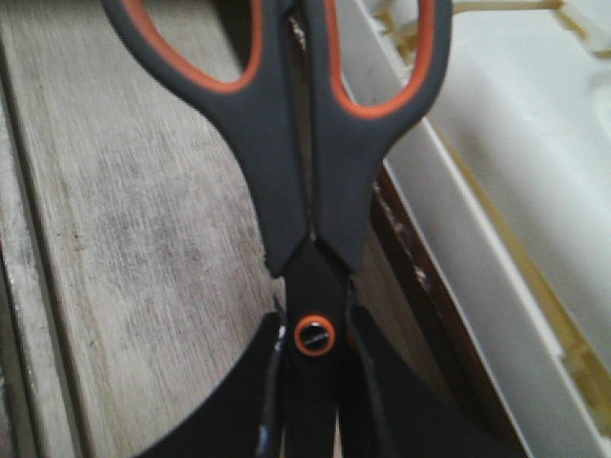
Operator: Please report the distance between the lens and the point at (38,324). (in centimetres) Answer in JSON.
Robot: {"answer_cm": 17.8}
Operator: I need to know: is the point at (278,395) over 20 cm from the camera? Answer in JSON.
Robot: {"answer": false}
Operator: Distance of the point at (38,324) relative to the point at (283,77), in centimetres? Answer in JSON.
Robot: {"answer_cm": 14.5}
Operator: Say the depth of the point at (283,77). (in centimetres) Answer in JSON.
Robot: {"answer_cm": 9.6}
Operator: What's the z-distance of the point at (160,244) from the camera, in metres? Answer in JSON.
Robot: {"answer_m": 0.225}
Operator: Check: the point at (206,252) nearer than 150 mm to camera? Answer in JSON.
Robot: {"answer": false}
